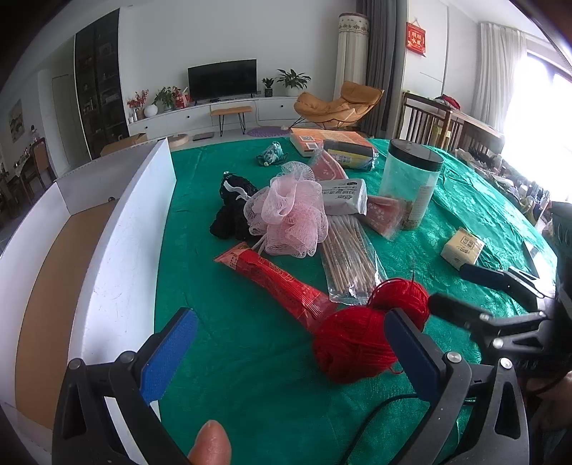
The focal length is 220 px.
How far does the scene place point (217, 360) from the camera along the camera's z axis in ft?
0.540

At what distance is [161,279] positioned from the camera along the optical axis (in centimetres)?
22.3

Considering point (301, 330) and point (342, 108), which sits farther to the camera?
point (342, 108)

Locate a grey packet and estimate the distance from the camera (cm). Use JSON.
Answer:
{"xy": [343, 197], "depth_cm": 26.8}

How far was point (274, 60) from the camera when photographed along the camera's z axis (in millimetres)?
1999

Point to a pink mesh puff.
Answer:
(289, 218)

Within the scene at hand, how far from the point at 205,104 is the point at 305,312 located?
9.108ft

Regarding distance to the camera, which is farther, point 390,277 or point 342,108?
point 342,108

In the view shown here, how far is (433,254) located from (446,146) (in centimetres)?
222.7

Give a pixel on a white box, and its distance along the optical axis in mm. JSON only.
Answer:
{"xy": [107, 258], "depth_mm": 121}

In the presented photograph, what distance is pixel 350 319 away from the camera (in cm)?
14.3

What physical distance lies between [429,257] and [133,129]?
3.182 metres

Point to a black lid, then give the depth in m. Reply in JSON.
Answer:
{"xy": [416, 154], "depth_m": 0.228}

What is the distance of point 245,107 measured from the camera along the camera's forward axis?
215.2cm

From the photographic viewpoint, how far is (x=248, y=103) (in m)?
2.225

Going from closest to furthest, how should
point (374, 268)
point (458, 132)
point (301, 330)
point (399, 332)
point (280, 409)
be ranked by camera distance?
point (399, 332), point (280, 409), point (301, 330), point (374, 268), point (458, 132)

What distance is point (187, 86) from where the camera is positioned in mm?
1986

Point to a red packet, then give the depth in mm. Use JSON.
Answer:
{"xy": [275, 283], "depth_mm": 198}

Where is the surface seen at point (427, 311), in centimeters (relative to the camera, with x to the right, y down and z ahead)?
(11.1, 5.2, 14.5)

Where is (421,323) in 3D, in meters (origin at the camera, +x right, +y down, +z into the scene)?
(0.104, 0.061, 0.143)

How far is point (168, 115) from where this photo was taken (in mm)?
2051

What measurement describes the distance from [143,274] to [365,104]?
7.740 ft

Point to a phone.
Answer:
(532, 256)
